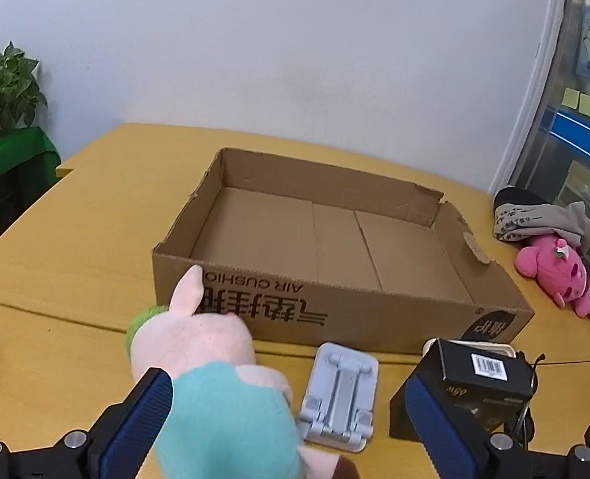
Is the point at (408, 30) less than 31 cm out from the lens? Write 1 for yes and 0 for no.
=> 0
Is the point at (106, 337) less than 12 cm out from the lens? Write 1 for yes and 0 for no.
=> 0
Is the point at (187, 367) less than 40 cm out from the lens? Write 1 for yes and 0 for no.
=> 1
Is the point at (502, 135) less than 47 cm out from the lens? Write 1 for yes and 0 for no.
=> 0
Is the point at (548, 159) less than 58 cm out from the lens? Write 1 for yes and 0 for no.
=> 0
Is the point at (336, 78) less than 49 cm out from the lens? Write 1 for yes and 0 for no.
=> 0
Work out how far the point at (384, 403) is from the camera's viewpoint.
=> around 28.2 cm
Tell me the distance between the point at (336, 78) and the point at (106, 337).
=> around 83.6 cm
